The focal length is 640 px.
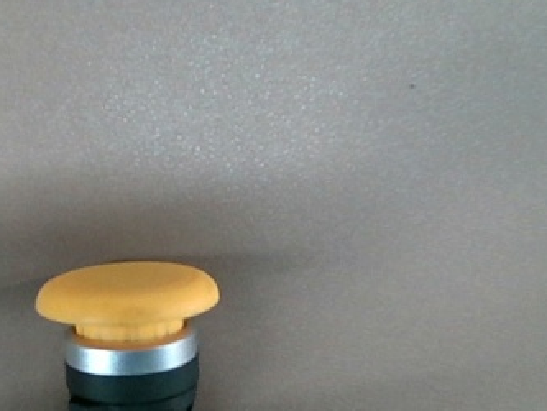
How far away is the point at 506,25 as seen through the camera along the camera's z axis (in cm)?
17.2

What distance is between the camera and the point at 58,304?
0.133 m

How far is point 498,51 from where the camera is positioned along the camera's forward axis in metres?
0.172

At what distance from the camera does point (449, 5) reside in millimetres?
169

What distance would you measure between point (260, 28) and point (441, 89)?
0.048 m

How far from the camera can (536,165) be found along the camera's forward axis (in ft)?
0.575

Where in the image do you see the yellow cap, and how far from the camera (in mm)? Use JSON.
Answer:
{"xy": [128, 296], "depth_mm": 135}

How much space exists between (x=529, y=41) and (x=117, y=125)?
105mm

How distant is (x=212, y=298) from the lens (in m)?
0.146

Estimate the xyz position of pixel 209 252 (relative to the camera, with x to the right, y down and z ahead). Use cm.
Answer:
(-1.6, 1.2, 16.0)

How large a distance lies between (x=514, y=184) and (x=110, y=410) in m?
0.116

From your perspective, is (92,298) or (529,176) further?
(529,176)

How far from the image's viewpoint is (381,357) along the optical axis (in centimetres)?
17.0

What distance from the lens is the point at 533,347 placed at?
0.178m

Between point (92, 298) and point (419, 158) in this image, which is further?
point (419, 158)

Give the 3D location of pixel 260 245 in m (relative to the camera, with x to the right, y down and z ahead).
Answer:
(-0.004, 0.010, 0.162)

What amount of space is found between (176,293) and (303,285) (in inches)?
1.50
